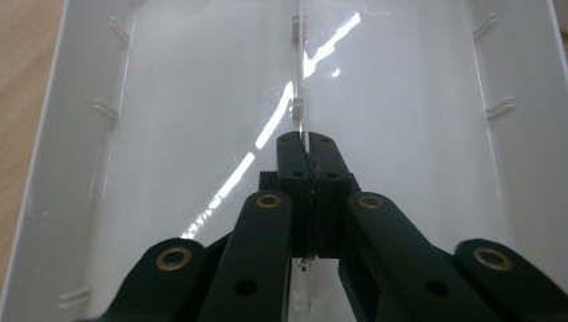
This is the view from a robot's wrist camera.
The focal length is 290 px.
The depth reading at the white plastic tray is 16.3 cm.
